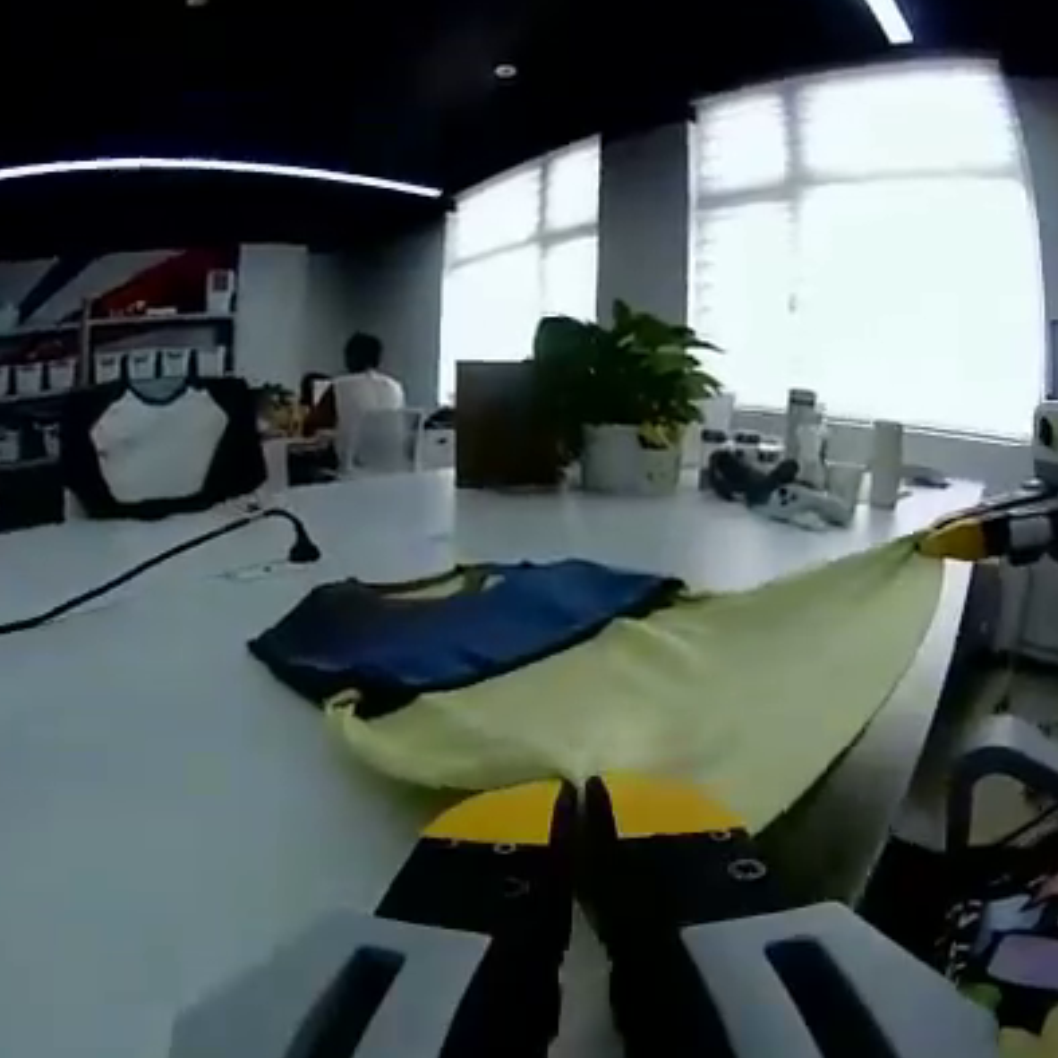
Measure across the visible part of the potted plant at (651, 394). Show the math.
Actual size ≈ 32.7 cm
Edge pixels: (549, 416), (715, 382)
Size in pixels = √((715 - 549)² + (416 - 382)²) = 169 px
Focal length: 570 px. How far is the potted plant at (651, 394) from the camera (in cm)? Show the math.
Distance from the camera = focal length × actual size / size in pixels = 570 × 32.7 / 169 = 110.3 cm
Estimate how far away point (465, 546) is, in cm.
67.0
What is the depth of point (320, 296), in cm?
477.8
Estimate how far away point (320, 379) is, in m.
3.389
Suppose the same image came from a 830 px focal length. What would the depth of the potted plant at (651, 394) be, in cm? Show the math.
Distance from the camera = focal length × actual size / size in pixels = 830 × 32.7 / 169 = 160.6 cm
